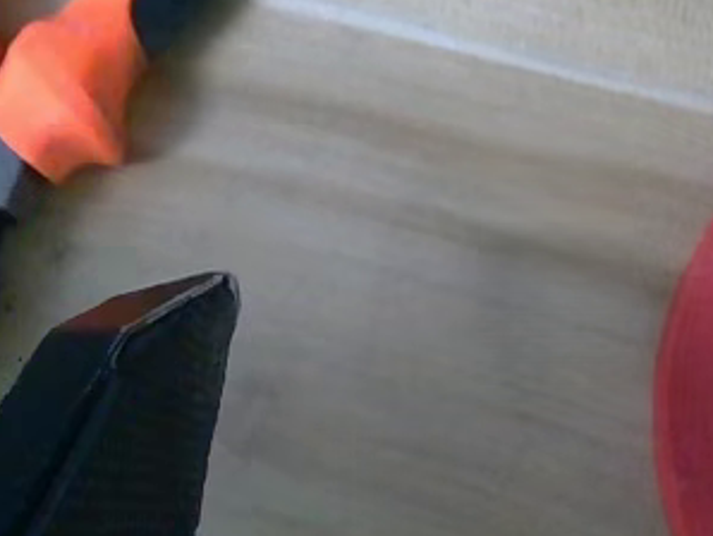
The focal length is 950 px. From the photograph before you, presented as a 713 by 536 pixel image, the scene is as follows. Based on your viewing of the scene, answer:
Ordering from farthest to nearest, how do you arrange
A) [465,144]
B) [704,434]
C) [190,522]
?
1. [465,144]
2. [704,434]
3. [190,522]

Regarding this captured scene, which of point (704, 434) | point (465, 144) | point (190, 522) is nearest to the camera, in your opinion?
point (190, 522)

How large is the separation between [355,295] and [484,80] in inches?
1.74

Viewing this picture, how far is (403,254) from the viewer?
0.155 meters

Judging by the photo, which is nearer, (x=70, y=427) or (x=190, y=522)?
(x=70, y=427)

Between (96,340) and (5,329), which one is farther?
(5,329)

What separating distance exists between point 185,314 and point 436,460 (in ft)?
0.228

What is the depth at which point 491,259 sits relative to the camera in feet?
0.506

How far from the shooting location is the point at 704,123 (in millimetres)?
159

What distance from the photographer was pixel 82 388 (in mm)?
71

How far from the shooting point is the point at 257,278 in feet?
0.507

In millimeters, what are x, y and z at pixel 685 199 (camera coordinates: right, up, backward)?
(56, 12, -155)

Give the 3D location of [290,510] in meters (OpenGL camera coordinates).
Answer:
(-0.010, -0.037, -0.146)

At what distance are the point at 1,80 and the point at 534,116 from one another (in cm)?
8.4

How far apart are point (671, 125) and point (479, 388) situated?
57 mm

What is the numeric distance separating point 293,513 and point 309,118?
0.064 meters

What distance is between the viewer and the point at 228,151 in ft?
0.525

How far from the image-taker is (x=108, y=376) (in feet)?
0.239

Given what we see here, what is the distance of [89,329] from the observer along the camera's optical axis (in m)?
0.080

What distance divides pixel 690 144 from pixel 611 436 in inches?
2.07

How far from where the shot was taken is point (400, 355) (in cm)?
15.1

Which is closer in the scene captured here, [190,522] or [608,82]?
[190,522]

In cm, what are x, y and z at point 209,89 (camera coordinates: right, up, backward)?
(-2.4, 3.0, -16.2)
